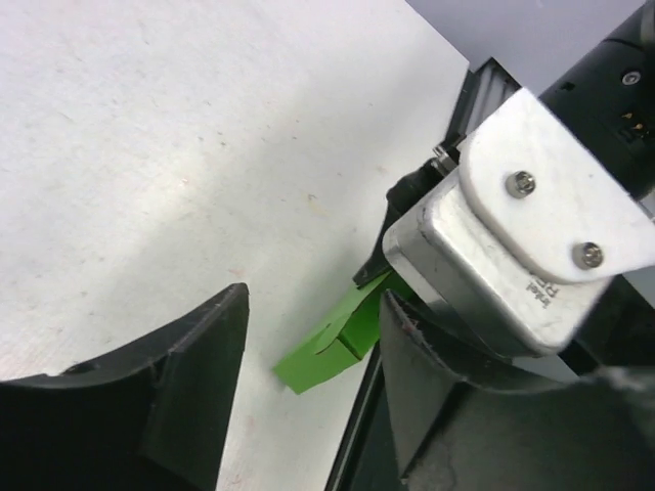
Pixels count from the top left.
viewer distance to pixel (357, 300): 22.1 cm.
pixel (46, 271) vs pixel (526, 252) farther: Pixel (46, 271).
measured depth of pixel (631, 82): 12.6 cm.
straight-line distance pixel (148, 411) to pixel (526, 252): 7.3 cm.
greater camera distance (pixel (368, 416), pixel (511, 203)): Pixel (368, 416).
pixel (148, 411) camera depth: 7.0 cm.
